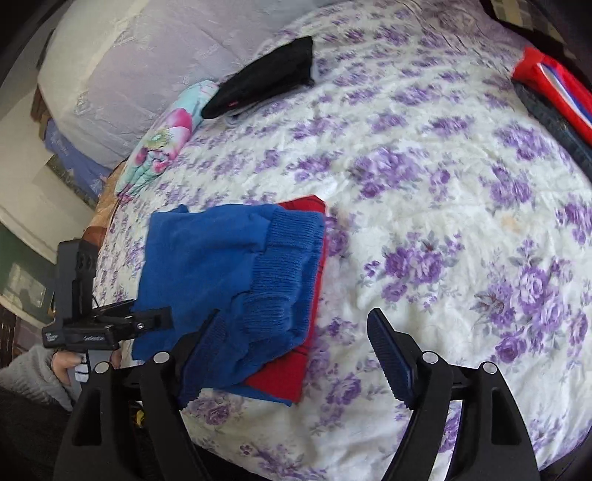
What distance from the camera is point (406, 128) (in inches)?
7.84

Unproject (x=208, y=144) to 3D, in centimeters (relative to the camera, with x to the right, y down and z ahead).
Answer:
(-22.1, -26.8, 48.8)

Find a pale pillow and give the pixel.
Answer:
[147, 66]

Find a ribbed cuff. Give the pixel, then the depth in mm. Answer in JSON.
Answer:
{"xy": [281, 266], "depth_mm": 138}

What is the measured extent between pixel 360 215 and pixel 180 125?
2.153 feet

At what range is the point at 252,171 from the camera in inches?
11.58

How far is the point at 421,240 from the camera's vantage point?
0.14 m

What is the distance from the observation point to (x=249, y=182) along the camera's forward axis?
0.28m

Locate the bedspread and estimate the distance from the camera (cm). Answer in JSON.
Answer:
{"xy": [444, 221], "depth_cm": 13.5}

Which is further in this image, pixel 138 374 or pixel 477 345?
pixel 477 345

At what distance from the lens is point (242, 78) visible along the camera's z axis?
40.0 cm

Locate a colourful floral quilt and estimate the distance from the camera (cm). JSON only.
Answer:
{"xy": [162, 140], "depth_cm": 50.7}

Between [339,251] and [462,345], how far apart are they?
0.364 feet

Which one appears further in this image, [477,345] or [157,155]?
[157,155]

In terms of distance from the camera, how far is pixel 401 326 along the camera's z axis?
121mm

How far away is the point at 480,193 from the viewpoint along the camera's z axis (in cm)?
12.7

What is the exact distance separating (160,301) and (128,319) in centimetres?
3.7

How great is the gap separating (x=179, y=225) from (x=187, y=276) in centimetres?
5.1

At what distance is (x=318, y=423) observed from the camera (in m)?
0.11

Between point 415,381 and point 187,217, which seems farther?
point 187,217

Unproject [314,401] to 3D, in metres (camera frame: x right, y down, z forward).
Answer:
(0.011, 0.094, 0.121)
